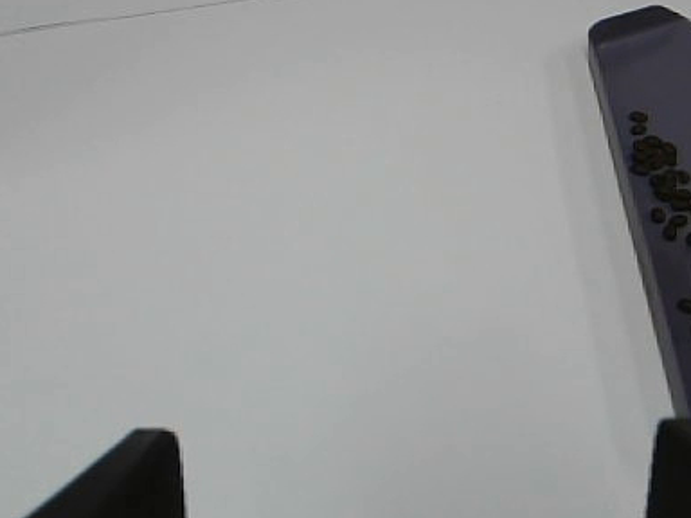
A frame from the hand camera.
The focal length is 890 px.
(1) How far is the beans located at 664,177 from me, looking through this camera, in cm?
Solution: 47.2 cm
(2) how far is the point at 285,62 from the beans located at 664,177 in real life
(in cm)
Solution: 26.0 cm
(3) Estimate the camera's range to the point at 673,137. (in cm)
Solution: 49.6 cm
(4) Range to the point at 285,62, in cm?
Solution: 59.4 cm
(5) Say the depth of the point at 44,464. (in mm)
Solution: 421 mm
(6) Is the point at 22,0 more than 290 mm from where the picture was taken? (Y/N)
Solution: Y
